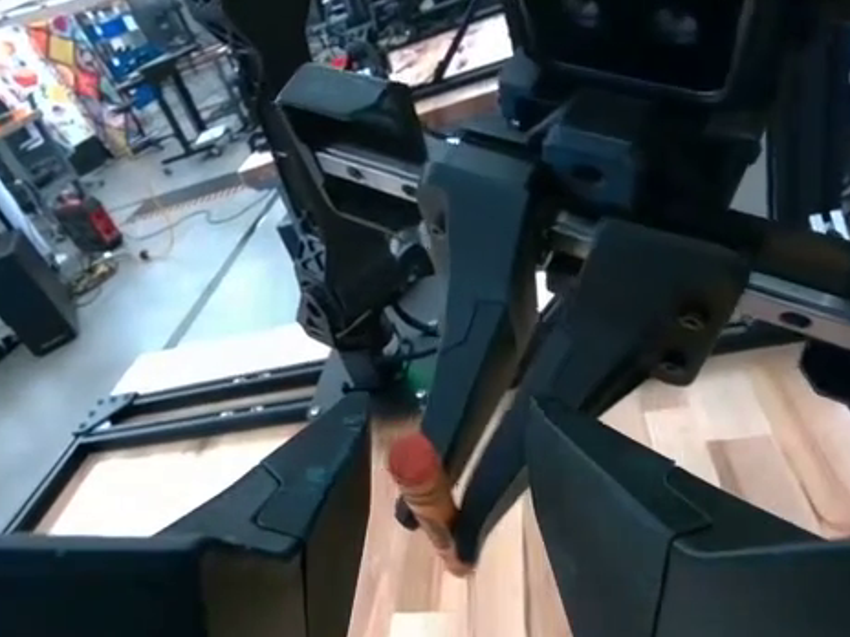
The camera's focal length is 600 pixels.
In the gripper's frame, the orange crayon sits relative to its pointing line, up or down, at 4 millimeters down.
